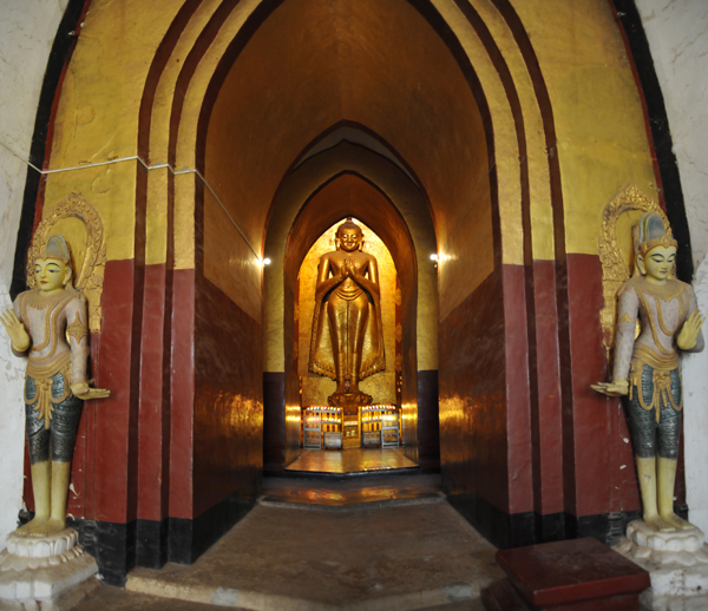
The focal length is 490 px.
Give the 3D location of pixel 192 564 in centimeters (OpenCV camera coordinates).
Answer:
(-111, 178, 340)

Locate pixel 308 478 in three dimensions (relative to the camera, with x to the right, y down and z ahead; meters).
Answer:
(-0.58, 2.19, 6.27)

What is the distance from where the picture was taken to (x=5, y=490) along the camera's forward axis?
11.5ft

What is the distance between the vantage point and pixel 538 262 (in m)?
3.50

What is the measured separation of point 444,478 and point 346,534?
4.80 feet

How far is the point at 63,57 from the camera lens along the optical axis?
12.9ft

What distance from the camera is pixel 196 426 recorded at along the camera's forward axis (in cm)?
360

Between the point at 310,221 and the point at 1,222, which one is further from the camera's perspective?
the point at 310,221

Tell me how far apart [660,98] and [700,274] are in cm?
137

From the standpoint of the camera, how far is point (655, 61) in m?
3.72

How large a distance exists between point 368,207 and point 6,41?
5792 mm

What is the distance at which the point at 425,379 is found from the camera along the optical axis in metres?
7.13

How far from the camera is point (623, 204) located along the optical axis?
3502 millimetres

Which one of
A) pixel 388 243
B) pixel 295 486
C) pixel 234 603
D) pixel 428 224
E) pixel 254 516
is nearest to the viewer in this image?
pixel 234 603

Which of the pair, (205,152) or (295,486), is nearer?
(205,152)

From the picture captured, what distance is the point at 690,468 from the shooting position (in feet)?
11.0

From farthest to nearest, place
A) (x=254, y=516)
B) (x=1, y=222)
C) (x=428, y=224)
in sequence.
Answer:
(x=428, y=224) → (x=254, y=516) → (x=1, y=222)

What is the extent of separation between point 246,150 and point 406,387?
4.66 metres

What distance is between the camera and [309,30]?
4.80 meters

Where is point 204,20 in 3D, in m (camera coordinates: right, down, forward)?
(-1.17, -2.23, 3.87)

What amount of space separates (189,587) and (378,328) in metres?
6.76

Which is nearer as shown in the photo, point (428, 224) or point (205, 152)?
point (205, 152)

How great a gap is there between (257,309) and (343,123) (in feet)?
9.14
